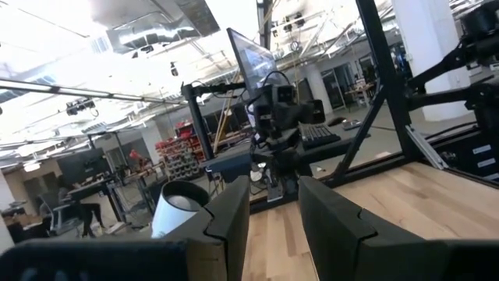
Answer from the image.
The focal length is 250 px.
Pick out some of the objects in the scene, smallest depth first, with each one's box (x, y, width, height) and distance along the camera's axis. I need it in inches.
white cup: [151, 181, 59, 57]; 21.6 in
black keyboard: [299, 123, 42, 27]; 45.4 in
computer monitor: [57, 148, 54, 36]; 150.9 in

